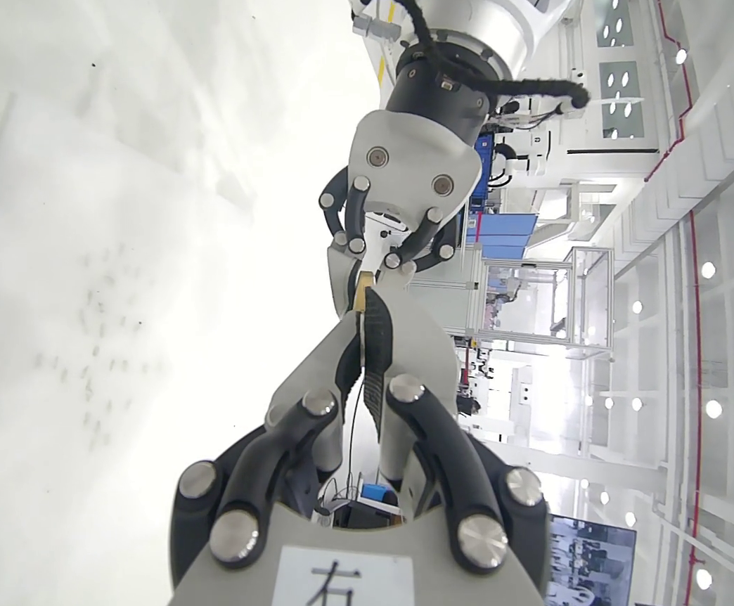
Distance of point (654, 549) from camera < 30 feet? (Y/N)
Y

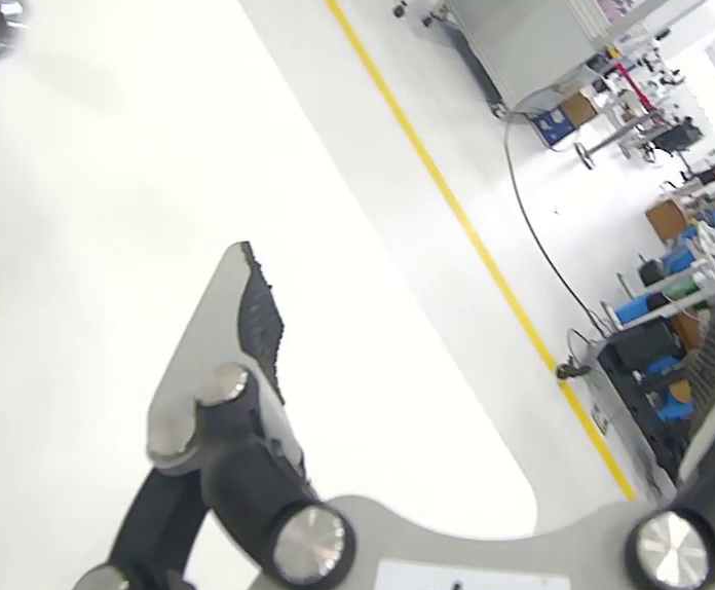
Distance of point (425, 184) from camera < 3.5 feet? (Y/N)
N

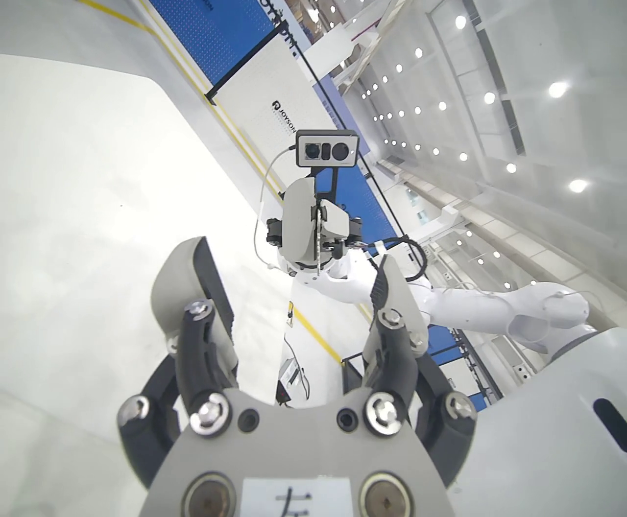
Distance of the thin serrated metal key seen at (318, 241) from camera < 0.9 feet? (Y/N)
Y

